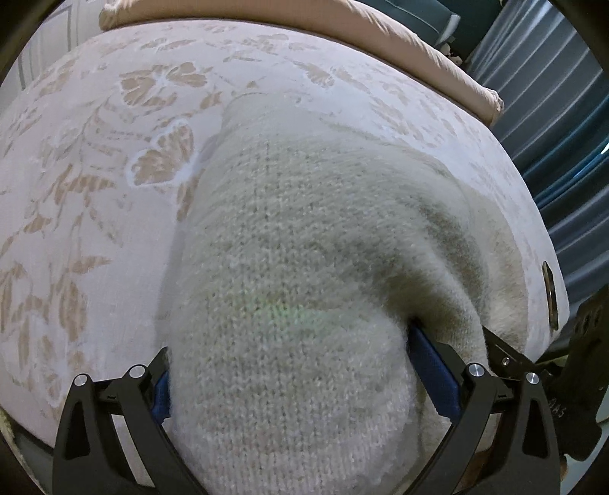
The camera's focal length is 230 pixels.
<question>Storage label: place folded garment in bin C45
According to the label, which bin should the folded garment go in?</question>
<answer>Bin C45</answer>
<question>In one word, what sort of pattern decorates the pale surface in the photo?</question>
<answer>Floral</answer>
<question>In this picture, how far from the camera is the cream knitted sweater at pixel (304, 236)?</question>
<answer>7.8 centimetres</answer>
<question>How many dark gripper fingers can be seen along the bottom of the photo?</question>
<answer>Two</answer>
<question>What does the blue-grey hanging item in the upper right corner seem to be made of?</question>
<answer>Fabric</answer>
